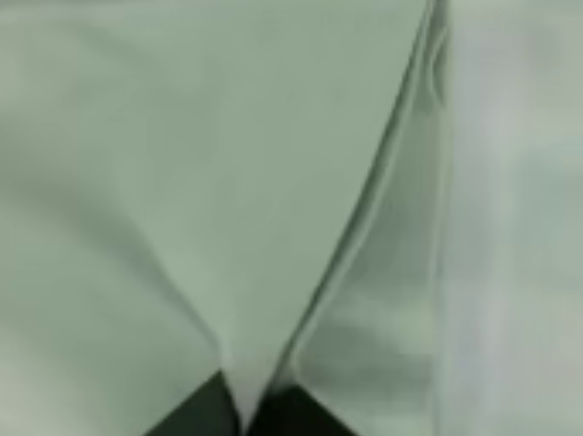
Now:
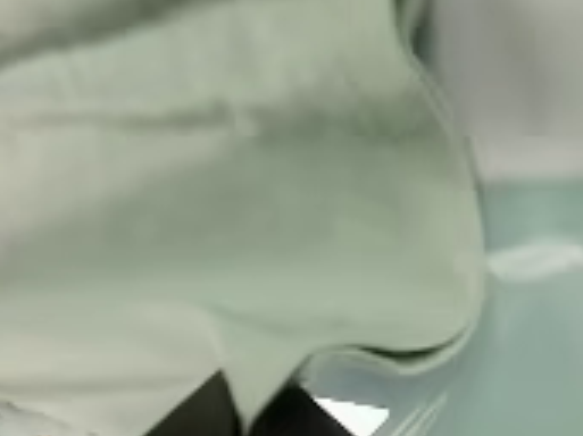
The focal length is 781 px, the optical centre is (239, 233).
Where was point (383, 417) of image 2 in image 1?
out of view
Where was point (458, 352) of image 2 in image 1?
out of view
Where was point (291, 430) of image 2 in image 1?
on the gripper
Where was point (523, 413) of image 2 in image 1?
out of view
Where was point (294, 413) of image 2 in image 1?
on the gripper
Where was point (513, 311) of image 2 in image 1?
out of view
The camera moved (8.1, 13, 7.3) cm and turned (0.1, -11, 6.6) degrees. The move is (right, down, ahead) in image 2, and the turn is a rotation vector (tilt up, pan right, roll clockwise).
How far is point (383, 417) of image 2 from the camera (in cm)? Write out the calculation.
Match in image 1: out of view, so can't triangulate
Depth ≈ 23.4 cm
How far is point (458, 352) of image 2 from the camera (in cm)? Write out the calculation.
Match in image 1: out of view, so can't triangulate
Depth ≈ 21.0 cm
